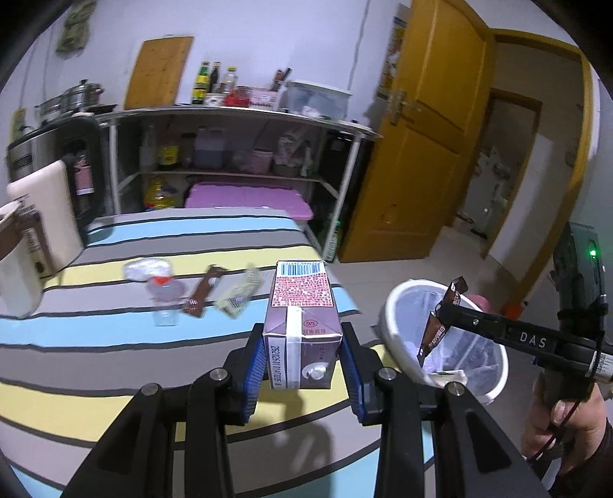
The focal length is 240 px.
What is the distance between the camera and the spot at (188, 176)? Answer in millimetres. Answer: 1090 mm
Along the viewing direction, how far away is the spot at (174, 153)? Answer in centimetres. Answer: 93.7 cm
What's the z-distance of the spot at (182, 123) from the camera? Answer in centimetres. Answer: 89.7 cm
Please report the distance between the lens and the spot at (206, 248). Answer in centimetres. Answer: 33.8 cm
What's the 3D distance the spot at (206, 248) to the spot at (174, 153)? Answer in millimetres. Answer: 939 mm
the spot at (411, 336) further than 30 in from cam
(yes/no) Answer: no
